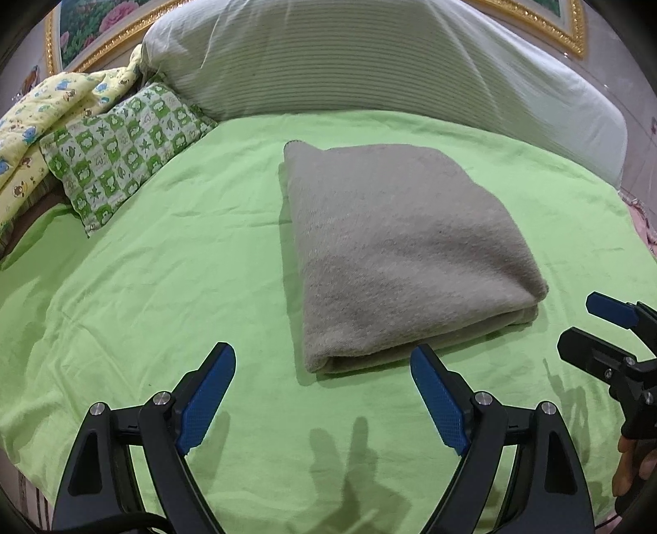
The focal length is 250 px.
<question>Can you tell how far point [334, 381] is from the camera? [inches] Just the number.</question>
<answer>7.1</answer>
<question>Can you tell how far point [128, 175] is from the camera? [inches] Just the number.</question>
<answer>14.1</answer>
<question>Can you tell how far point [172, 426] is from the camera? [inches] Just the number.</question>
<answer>2.3</answer>
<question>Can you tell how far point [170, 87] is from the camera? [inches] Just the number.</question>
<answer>14.4</answer>
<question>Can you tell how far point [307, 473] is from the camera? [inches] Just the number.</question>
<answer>5.5</answer>
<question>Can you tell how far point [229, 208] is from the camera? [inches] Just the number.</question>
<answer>12.6</answer>
